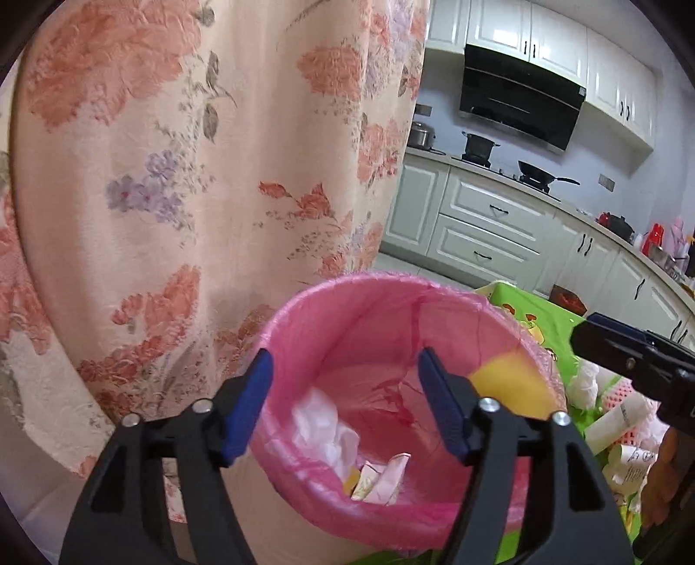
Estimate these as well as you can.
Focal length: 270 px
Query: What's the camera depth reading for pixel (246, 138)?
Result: Roughly 0.7 ft
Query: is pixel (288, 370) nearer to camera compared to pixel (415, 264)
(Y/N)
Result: Y
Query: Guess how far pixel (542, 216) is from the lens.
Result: Roughly 4.2 ft
